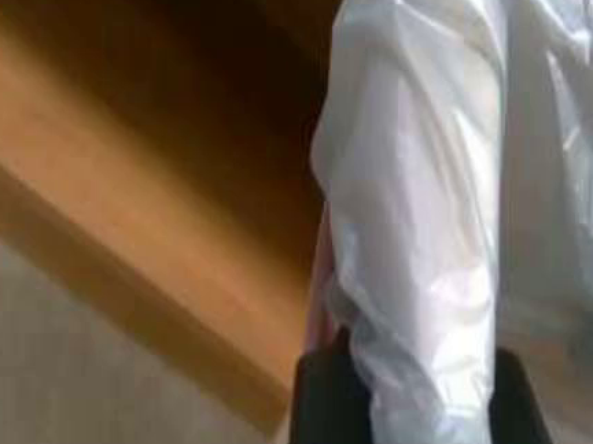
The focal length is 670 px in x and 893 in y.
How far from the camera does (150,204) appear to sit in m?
0.481

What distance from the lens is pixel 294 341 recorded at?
494 mm

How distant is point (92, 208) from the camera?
45.3 centimetres

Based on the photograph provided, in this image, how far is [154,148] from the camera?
508 millimetres

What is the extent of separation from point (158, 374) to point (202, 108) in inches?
6.52

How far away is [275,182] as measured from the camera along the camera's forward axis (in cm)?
56.4

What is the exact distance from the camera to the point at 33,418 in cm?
43.4

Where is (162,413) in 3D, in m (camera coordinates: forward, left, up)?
(0.484, 0.096, -0.105)

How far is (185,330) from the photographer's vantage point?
479mm

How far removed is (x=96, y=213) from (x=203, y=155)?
0.345ft

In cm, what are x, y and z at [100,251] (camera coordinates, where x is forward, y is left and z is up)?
(44.7, 12.7, -1.6)

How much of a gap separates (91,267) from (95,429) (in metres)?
0.084

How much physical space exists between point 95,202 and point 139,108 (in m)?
0.081

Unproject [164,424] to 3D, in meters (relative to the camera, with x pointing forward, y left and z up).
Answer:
(0.481, 0.095, -0.110)

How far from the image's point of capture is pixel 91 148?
1.558 feet

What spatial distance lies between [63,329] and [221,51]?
0.234 meters

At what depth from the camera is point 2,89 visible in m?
0.456
